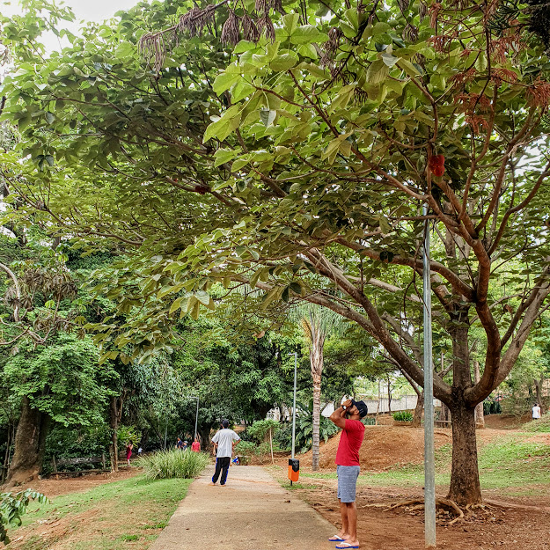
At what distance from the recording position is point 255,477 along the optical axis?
1509 centimetres

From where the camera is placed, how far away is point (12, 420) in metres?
22.3

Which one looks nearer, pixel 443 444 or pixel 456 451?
pixel 456 451

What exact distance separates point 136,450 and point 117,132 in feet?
130

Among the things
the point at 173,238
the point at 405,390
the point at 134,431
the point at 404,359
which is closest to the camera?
the point at 173,238

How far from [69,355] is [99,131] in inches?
544

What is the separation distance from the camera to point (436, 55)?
3590mm

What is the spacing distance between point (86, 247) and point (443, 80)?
234 inches

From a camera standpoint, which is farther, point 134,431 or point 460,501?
point 134,431

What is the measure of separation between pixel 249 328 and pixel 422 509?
4.35m

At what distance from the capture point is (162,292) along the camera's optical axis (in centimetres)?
338

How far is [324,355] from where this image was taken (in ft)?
85.8

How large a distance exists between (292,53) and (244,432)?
119ft

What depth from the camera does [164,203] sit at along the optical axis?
680 cm

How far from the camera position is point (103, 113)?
14.8 ft

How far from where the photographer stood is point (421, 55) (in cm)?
358

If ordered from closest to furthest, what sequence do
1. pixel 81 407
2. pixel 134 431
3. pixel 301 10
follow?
pixel 301 10
pixel 81 407
pixel 134 431

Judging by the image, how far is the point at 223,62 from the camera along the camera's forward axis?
190 inches

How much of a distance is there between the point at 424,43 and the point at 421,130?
5.13 feet

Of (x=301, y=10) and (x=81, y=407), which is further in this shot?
(x=81, y=407)

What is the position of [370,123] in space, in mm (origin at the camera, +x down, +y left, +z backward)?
(-1185, -744, -3771)

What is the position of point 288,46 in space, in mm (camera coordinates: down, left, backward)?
(-1235, -71, -2600)

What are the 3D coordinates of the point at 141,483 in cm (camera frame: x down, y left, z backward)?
(571, 366, -1319)
